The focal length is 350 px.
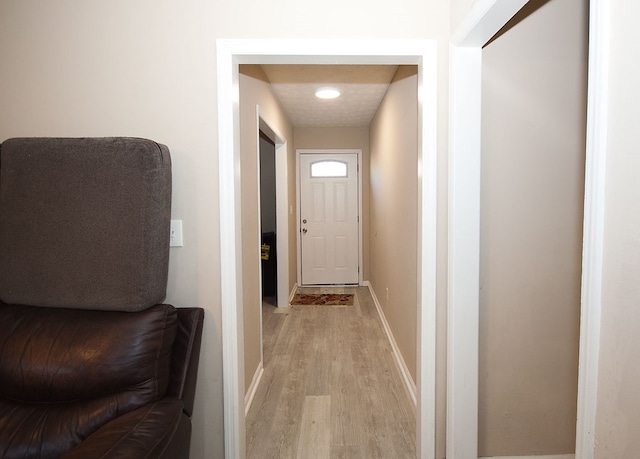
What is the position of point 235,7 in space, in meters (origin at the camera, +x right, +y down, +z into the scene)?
(-0.38, -0.99, 1.57)

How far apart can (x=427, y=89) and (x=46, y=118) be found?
175 cm

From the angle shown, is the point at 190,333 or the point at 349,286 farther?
the point at 349,286

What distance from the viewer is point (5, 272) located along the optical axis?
1386 millimetres

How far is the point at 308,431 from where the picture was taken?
7.06 feet

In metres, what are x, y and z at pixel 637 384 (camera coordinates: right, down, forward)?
(0.64, 0.31, 0.71)

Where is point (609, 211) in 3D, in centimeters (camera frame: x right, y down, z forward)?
(63, -4, 76)

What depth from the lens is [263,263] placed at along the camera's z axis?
5254mm

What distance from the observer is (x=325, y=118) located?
4.93 meters

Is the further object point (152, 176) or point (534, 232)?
point (534, 232)

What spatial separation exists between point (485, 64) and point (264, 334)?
310cm

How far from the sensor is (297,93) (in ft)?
12.2

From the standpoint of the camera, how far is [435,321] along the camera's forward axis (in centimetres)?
165

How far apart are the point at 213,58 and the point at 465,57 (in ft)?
3.65

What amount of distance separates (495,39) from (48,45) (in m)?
2.06

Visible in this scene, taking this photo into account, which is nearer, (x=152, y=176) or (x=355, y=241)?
(x=152, y=176)

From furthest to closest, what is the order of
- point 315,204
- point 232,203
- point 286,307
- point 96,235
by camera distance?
point 315,204 > point 286,307 > point 232,203 > point 96,235

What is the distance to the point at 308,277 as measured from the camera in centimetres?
575

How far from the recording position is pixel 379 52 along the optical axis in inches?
61.9

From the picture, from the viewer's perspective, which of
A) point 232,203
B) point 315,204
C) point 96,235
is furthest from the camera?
point 315,204

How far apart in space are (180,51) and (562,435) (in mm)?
2667

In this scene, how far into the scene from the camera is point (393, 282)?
3.29 meters

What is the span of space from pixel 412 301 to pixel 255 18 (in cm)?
193
